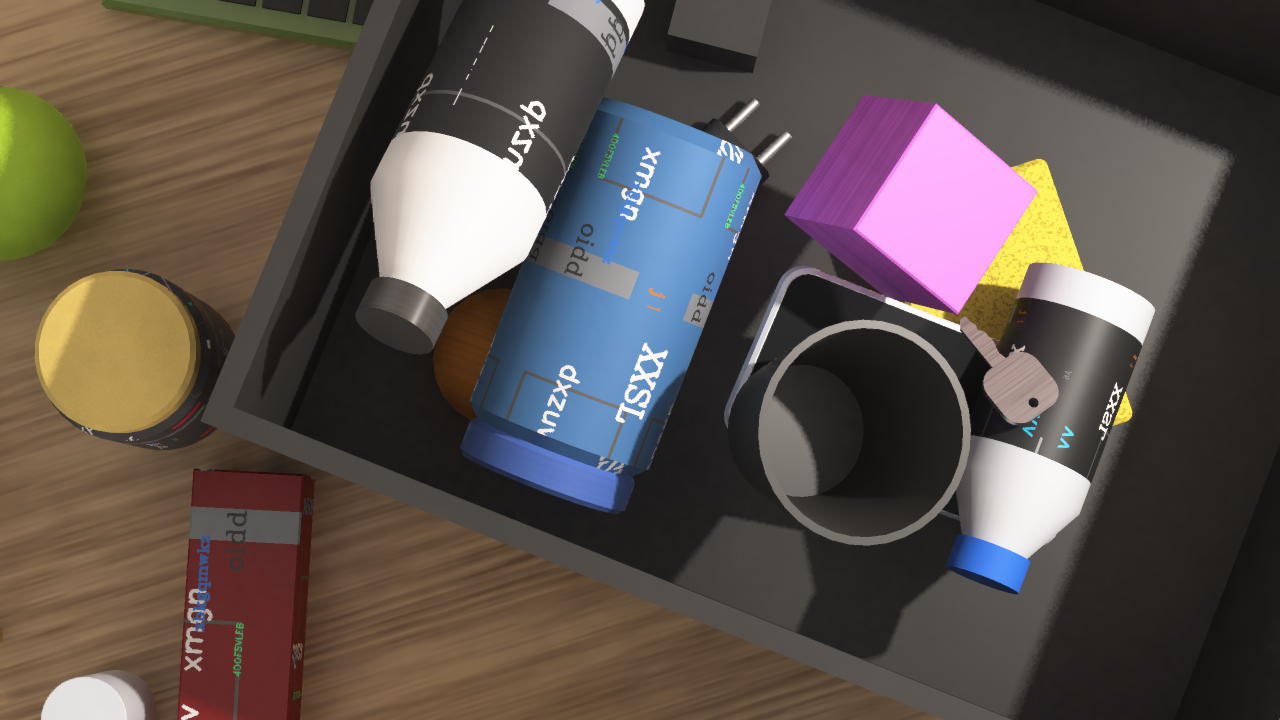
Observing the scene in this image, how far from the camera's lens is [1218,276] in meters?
1.143

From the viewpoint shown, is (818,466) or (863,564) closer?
(818,466)

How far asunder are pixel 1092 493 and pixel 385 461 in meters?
0.293

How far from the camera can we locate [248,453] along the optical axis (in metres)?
1.139

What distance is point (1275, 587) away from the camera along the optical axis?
41.21 inches

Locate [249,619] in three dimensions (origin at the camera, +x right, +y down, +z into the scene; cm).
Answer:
(-15.5, 10.3, 109.4)

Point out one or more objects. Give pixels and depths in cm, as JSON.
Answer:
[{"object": "key", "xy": [1012, 379], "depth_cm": 104.3}, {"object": "jar", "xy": [610, 307], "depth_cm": 101.2}]

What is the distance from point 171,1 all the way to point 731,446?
1.002 ft

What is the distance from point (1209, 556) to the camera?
1135 mm

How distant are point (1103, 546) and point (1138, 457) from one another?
4.0cm

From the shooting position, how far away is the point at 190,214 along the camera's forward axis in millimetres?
1146

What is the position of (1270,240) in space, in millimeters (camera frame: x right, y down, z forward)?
(263, -50, 1144)

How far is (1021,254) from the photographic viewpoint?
43.79 inches

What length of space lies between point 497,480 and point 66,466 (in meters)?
0.179

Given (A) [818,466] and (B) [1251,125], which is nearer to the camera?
(A) [818,466]

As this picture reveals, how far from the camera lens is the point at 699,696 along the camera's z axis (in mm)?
1133

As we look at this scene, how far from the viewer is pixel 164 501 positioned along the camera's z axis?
113.8 centimetres

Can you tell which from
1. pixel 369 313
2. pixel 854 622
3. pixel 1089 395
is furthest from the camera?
pixel 854 622
